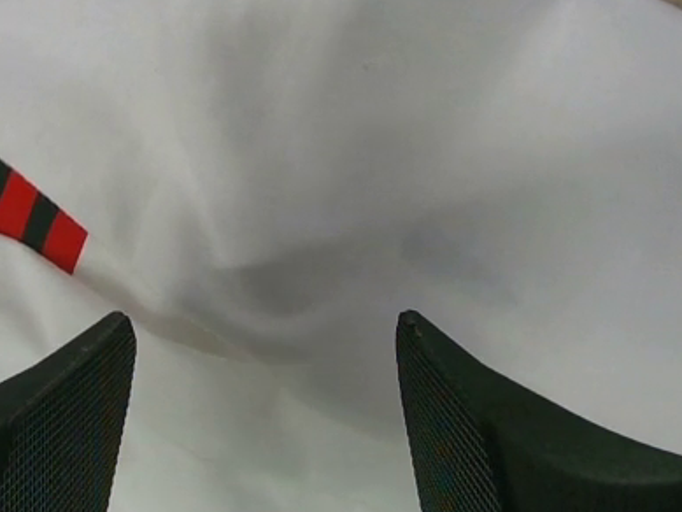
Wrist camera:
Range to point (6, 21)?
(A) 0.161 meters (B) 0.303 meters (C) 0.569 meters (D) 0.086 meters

A

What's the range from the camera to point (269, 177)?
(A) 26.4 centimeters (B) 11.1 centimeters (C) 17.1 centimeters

C

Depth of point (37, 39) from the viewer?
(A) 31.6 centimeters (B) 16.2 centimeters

B

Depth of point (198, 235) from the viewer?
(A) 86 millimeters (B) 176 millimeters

B

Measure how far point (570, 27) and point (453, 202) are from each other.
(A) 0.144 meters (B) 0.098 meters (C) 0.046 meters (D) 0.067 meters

C

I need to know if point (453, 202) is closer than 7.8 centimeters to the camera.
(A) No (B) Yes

A

